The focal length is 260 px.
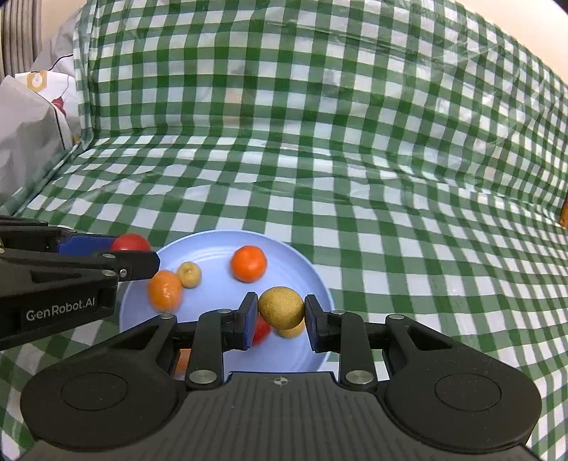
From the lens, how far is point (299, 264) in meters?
0.276

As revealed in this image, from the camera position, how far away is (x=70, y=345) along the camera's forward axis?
0.611ft

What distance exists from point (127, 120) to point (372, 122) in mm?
523

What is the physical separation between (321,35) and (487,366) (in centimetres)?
53.5

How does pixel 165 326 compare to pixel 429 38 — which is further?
pixel 429 38

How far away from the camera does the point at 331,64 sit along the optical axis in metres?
0.419

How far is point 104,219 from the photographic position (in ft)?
1.033

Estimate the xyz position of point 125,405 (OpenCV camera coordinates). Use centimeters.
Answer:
(-3.3, 3.6, 4.1)

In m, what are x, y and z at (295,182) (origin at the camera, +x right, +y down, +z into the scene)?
(0.022, -0.087, 0.409)

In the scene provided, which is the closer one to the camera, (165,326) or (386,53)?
(165,326)

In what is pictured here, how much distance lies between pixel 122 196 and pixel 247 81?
309mm

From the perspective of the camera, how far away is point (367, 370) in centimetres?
6.0

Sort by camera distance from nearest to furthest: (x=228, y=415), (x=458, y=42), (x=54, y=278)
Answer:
(x=228, y=415) < (x=54, y=278) < (x=458, y=42)

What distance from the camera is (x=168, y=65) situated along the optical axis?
411 mm

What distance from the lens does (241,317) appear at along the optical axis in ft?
0.342

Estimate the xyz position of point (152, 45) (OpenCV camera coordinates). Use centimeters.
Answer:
(-25.9, -38.8, 38.1)

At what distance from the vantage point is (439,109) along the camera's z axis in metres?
0.433

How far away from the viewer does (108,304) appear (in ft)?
0.291

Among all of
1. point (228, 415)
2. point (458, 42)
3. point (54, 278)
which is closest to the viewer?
point (228, 415)

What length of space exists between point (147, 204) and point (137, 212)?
0.019 m

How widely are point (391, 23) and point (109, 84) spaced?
59.7 centimetres

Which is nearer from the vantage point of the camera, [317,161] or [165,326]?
[165,326]

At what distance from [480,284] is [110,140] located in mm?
744
